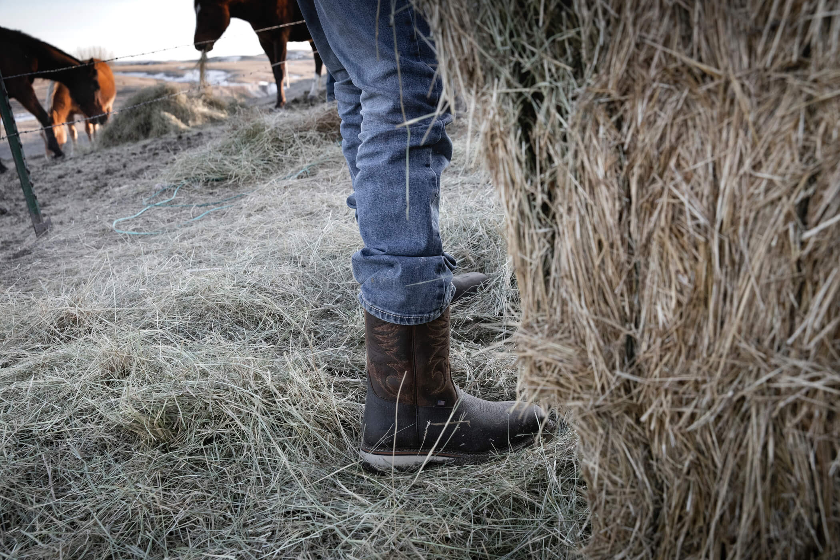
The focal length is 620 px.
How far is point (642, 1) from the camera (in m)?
0.676
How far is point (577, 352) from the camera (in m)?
0.743
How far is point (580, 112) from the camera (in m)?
0.709
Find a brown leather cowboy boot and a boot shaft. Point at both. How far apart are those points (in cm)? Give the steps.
Brown leather cowboy boot: pixel (432, 403), depth ≈ 99.4 cm
Boot shaft: pixel (410, 362), depth ≈ 97.0 cm
Offset across the image ≈ 7.8 cm
Depth offset = 99.4 - 97.0 = 2.4 cm
Total distance = √(offset across the image² + depth offset²) = √(7.8² + 2.4²) = 8.2 cm
